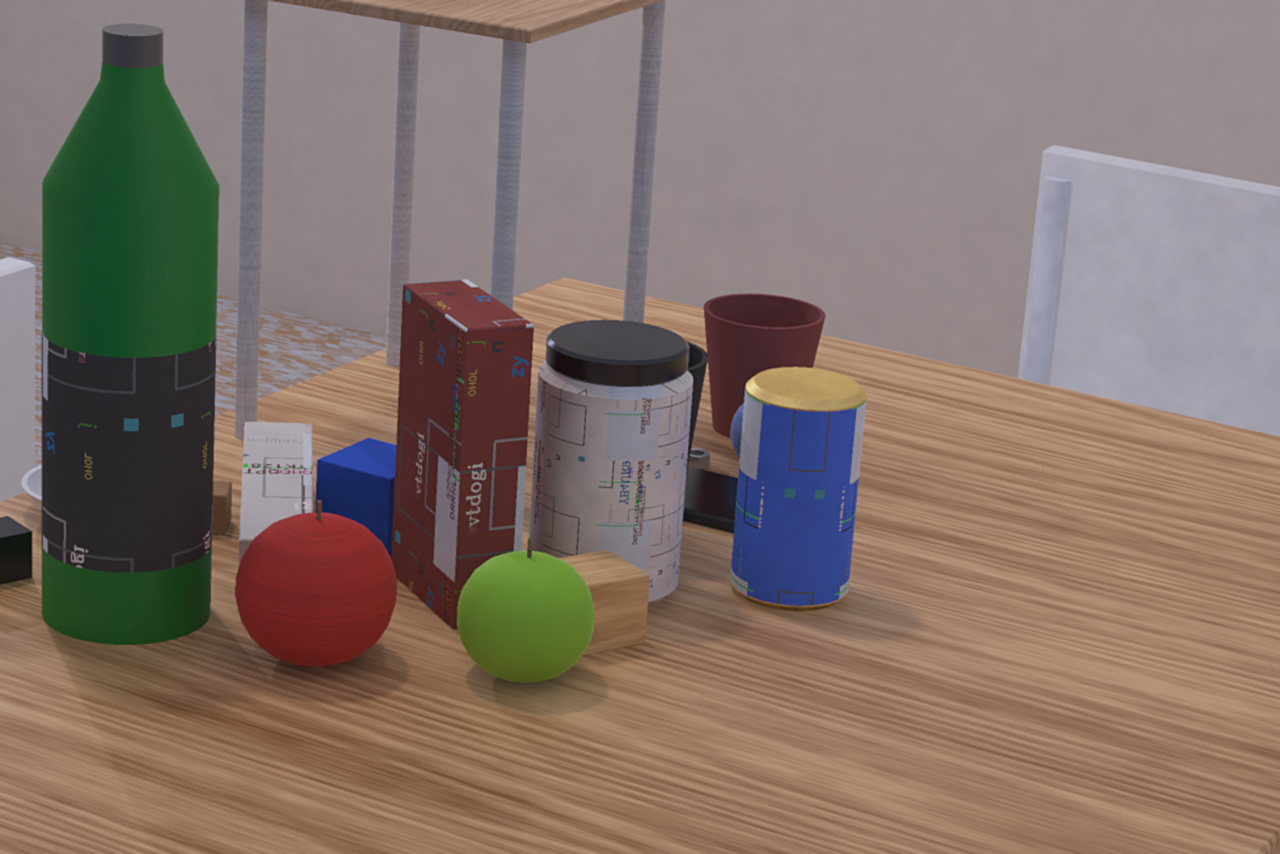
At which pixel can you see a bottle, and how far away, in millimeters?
(128, 360), 1487 millimeters

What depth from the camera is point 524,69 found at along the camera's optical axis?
5.580 feet

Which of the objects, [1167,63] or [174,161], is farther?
[1167,63]

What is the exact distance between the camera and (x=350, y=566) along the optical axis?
1.492m

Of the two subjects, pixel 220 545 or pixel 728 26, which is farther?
pixel 728 26

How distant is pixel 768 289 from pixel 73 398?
334.2 cm

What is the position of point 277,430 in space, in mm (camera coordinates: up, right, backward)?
(-2, -211, -1744)

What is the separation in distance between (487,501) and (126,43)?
0.992ft

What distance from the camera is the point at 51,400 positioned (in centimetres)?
151.1

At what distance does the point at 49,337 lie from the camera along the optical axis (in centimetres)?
150.3

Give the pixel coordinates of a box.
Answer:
(458,438)

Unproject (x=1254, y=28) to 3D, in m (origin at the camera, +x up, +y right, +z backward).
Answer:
(0.571, 0.880, -4.283)

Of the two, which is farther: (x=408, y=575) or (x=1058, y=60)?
(x=1058, y=60)

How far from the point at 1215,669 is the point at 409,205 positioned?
25.72 inches

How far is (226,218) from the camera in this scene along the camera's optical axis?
5329mm

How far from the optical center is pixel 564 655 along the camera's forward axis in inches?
59.10

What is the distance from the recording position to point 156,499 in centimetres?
151.6

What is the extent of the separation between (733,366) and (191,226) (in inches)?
19.62

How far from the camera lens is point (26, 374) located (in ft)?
10.939
